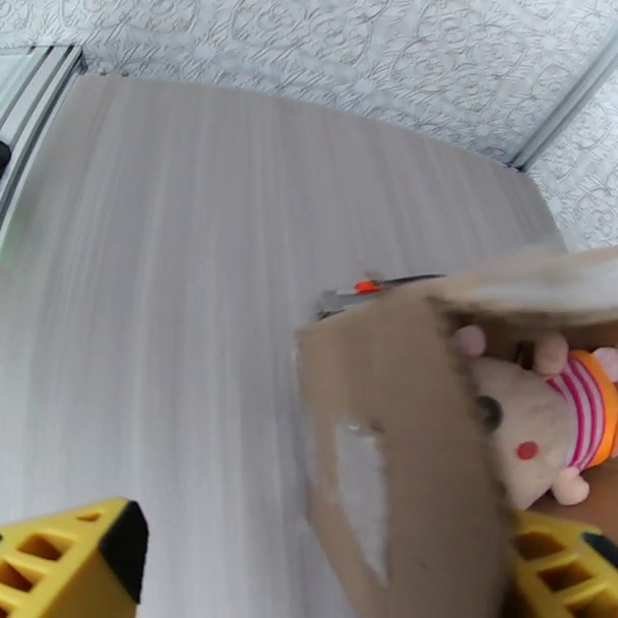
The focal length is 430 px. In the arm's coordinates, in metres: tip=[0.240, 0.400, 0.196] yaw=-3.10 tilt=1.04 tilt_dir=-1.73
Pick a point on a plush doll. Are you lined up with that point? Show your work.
Plush doll: at (545, 442)
Spot straight below the gripper: (208, 529)
Offset right in the picture ≈ 0.135 m
Offset up in the picture ≈ 0.028 m
Picture right, in the arm's axes = (cos(yaw), sin(yaw)) = (cos(-3.10), sin(-3.10)) = (-0.999, -0.042)
Picture up, in the arm's axes = (-sin(yaw), cos(yaw)) = (0.042, -0.999)
Move = offset right · picture right + offset up · picture up = 0.135 · (-0.999, -0.042) + 0.028 · (0.042, -0.999) = (-0.134, -0.034) m
Target = tip + move = (0.240, 0.400) + (-0.134, -0.034) = (0.106, 0.366) m
Distance to move = √((-0.134)² + (-0.034)²) = 0.138 m
Lined up (within 0.02 m)? 0.138 ≥ 0.02, so no
